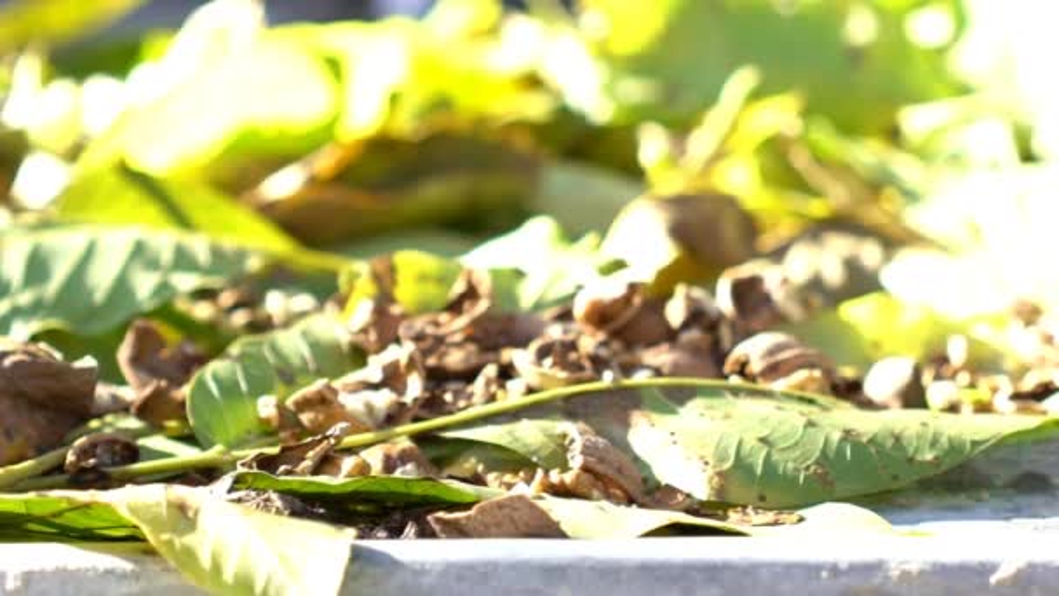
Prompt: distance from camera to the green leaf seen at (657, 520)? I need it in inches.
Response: about 23.0in

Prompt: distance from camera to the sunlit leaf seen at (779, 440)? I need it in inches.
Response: about 25.6in

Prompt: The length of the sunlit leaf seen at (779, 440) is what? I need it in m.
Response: about 0.137m

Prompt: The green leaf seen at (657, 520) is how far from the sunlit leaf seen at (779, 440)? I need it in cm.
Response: about 7.5cm

